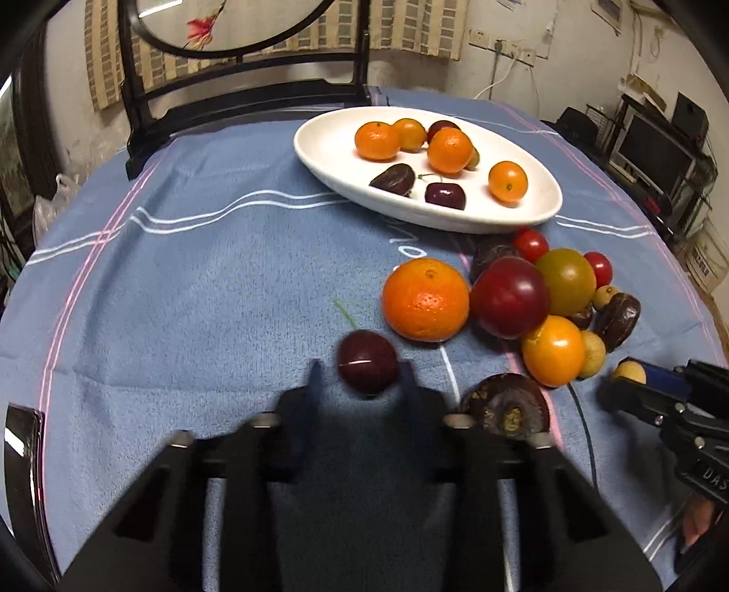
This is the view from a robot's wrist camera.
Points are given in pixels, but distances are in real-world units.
* **distance the point at [196, 306] to the point at [189, 245]:** 0.060 meters
* **camera range to the point at [340, 441]:** 0.107 meters
* **3D dist the point at [192, 386] to the point at [129, 206]:** 0.233 meters
